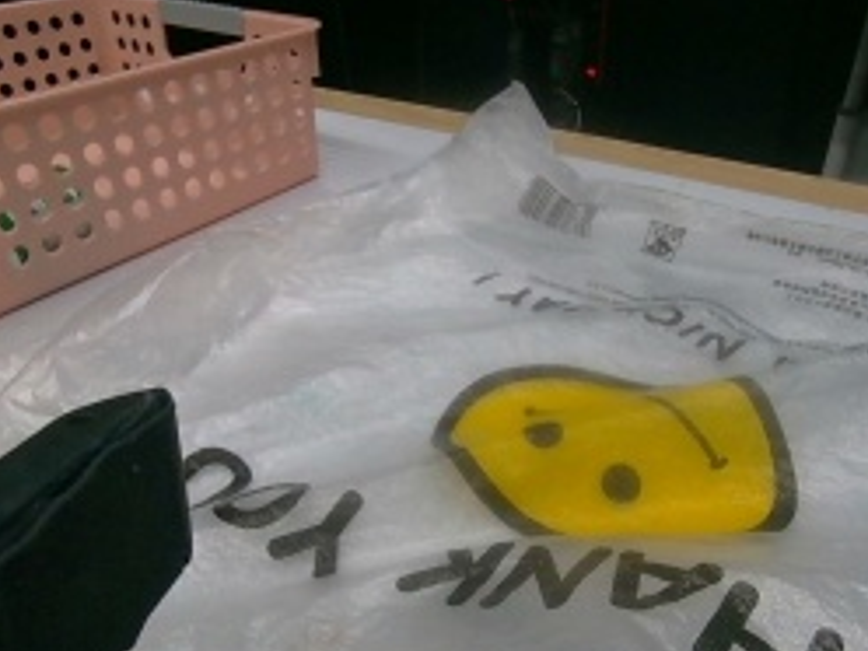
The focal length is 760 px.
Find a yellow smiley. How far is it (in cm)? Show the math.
Pixel: (617, 453)
Edges: (435, 442), (791, 467)
Size in pixels = √((791 - 435)² + (467 - 442)²) = 357 px
Real size ≈ 11.2 cm
Depth = focal length × real size / size in pixels = 760 × 11.2 / 357 = 23.8 cm
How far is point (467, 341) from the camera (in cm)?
29.5
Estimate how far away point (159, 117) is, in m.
0.34
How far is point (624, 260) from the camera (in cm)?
34.2
